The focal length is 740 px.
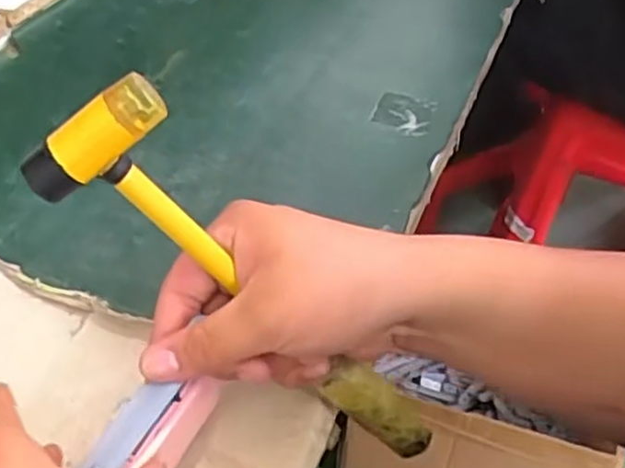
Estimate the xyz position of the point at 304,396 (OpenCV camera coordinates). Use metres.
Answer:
(-0.005, 0.085, 0.397)

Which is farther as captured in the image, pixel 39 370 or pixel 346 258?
pixel 39 370

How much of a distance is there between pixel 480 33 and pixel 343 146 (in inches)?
8.39

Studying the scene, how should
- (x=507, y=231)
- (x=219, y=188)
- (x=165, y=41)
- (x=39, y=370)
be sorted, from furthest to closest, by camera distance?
(x=507, y=231)
(x=165, y=41)
(x=219, y=188)
(x=39, y=370)

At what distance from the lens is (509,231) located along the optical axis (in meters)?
1.255

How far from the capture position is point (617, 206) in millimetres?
1591

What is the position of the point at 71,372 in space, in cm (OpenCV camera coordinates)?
(-13.4, 7.7, 41.1)

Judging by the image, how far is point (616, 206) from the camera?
159.1 centimetres

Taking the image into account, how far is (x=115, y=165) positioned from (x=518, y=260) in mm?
196

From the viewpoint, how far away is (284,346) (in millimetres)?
332

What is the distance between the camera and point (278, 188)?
528 mm

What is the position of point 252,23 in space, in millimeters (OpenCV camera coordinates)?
(-56, -199, 678)

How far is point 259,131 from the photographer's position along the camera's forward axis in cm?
56.7

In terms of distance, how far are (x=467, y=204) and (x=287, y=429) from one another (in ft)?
4.149

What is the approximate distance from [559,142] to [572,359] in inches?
31.27

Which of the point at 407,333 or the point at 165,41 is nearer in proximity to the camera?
the point at 407,333

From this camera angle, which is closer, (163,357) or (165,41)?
(163,357)

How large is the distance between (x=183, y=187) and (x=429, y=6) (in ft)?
1.108

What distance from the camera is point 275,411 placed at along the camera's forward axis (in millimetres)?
394

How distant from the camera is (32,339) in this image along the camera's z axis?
1.389ft

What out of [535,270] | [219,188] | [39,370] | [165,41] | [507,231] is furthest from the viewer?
[507,231]

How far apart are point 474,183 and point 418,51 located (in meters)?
0.934

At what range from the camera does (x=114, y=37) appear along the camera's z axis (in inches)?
25.14
